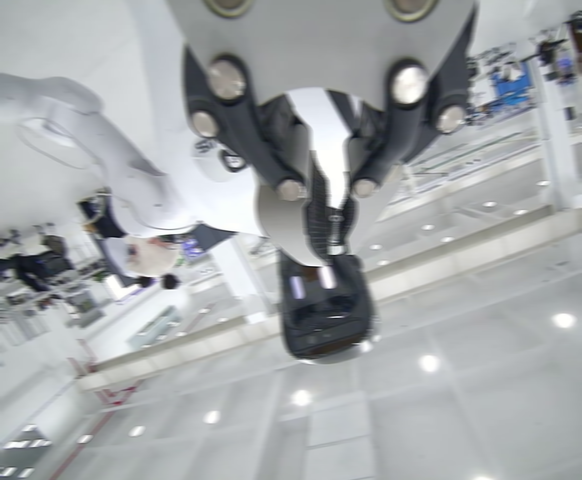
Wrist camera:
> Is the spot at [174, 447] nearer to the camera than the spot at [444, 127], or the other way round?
spot at [444, 127]
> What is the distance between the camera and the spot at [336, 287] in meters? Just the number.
0.38
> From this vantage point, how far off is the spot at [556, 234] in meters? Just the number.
4.04
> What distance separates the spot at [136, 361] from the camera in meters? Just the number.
5.33
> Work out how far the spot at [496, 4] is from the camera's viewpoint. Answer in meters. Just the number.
2.36
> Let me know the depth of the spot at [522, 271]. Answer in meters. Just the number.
4.11
